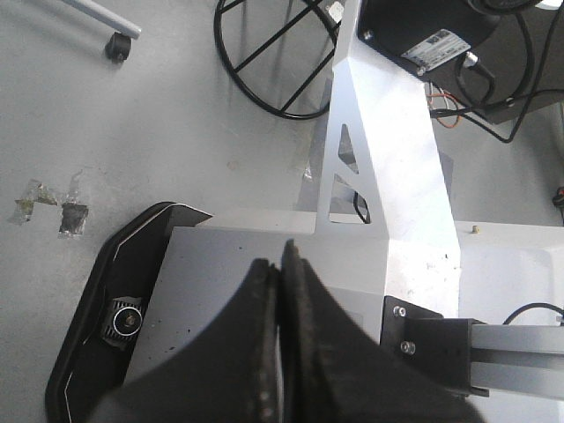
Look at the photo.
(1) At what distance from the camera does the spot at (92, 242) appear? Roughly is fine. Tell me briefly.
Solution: About 94 cm.
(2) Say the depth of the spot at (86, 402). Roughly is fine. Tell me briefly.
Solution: Approximately 78 cm.
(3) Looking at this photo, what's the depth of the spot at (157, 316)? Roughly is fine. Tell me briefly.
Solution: About 76 cm.
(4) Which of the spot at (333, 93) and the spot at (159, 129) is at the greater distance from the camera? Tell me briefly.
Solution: The spot at (159, 129) is further away.
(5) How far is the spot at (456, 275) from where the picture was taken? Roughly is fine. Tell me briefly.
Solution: 55 cm, roughly.
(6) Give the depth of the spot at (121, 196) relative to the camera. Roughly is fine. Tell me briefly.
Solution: Roughly 99 cm.
